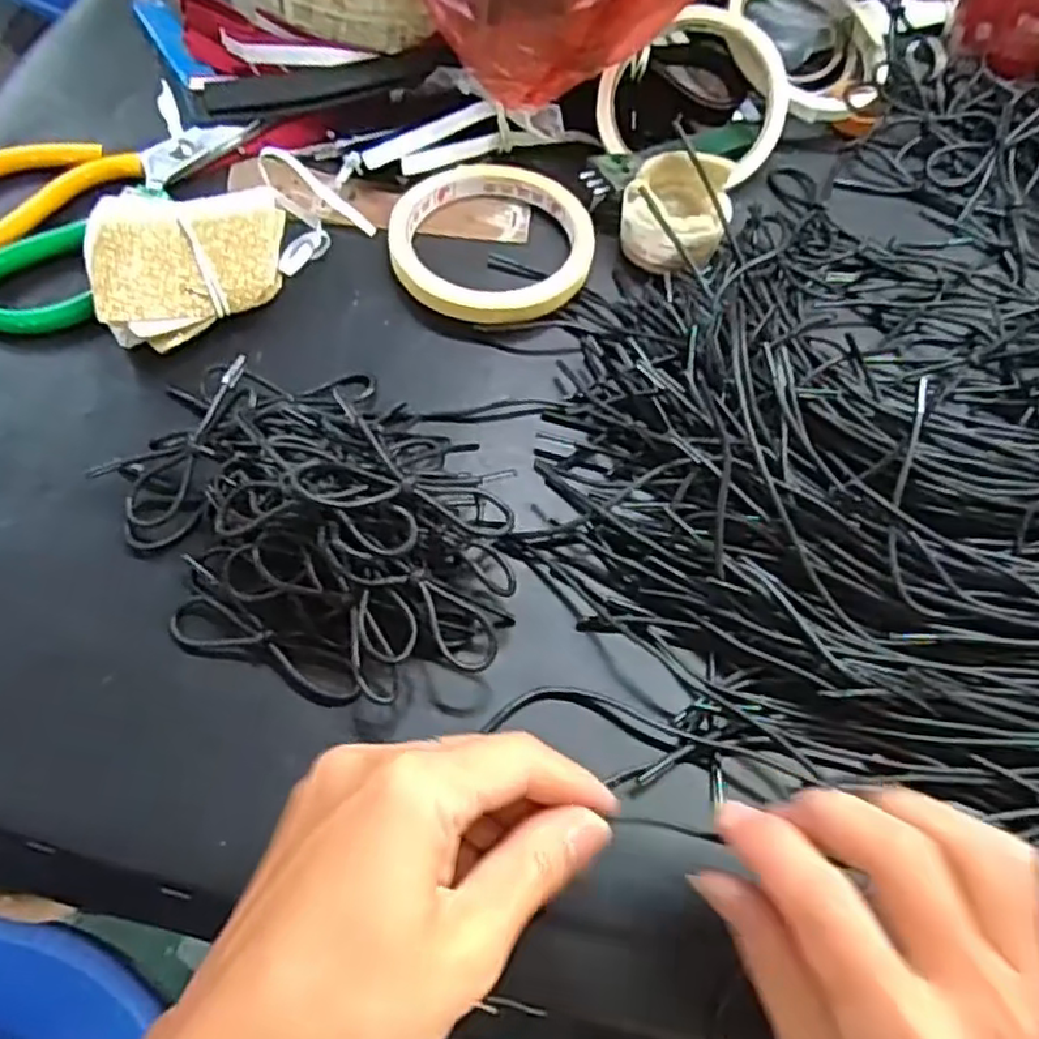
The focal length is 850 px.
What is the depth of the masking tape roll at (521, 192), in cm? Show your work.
Edge pixels: (387, 243), (595, 243)
Physical size ~ 9.7 cm
Size in pixels = 595 - 387 = 208 px
Distance from the camera = focal length * physical size / size in pixels = 850 * 9.7 / 208 = 39.6 cm
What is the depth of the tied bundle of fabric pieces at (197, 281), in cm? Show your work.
Edge pixels: (86, 270), (280, 270)
Physical size ~ 8.5 cm
Size in pixels = 280 - 86 = 194 px
Distance from the camera = focal length * physical size / size in pixels = 850 * 8.5 / 194 = 37.2 cm
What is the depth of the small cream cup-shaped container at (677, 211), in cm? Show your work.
Edge pixels: (674, 151), (674, 272)
Physical size ~ 5.6 cm
Size in pixels = 272 - 151 = 121 px
Distance from the camera = focal length * physical size / size in pixels = 850 * 5.6 / 121 = 39.3 cm
